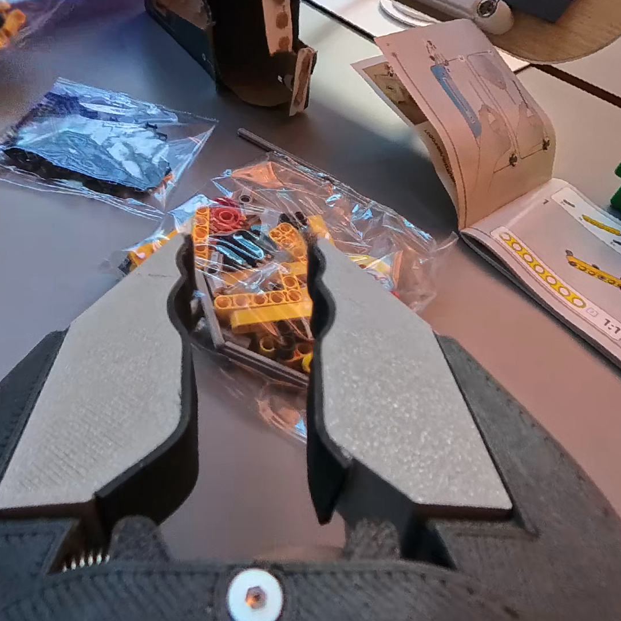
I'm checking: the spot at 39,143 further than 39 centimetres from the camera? no
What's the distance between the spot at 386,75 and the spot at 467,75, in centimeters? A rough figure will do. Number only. 5
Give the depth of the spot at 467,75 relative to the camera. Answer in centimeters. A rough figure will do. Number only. 28
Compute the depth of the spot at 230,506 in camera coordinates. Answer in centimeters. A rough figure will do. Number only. 16
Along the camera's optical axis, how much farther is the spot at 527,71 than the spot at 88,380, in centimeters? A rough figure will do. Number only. 35
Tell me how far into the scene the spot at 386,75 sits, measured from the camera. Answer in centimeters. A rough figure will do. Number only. 28
